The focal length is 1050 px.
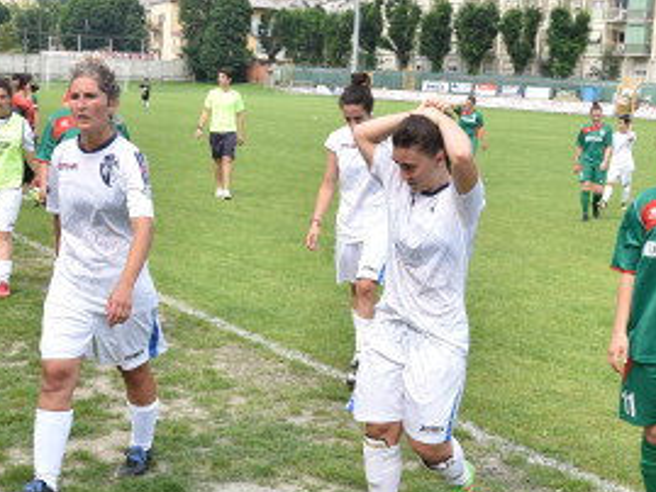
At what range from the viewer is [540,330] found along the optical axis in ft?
32.0

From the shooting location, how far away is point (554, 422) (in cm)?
702

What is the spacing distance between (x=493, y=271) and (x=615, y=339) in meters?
7.74

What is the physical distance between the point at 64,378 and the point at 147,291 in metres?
0.68

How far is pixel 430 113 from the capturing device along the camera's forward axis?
179 inches

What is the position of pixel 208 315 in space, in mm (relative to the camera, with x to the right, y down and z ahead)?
(-1106, 645, 9605)

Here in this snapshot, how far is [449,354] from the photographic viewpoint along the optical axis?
4.72m

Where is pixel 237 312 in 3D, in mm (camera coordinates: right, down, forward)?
(-848, 631, 9748)

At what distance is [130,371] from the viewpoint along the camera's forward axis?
566cm

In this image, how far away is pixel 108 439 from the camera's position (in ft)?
20.4

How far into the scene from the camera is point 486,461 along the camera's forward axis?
624 centimetres

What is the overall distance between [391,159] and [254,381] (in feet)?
10.6

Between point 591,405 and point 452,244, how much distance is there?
331cm

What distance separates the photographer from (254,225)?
15.3 m

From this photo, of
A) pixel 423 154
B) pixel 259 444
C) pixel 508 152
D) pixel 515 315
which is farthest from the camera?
pixel 508 152

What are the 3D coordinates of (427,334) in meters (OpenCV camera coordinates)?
(0.45, 0.41, 4.77)

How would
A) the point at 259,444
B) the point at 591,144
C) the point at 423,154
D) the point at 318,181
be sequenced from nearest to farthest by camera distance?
the point at 423,154 < the point at 259,444 < the point at 591,144 < the point at 318,181

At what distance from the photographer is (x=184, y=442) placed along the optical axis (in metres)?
6.25

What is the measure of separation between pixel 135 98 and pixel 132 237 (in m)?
55.6

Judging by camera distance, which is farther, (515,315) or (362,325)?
(515,315)

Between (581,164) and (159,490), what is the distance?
13.9 metres

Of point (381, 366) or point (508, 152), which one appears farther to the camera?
point (508, 152)

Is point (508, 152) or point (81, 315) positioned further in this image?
point (508, 152)
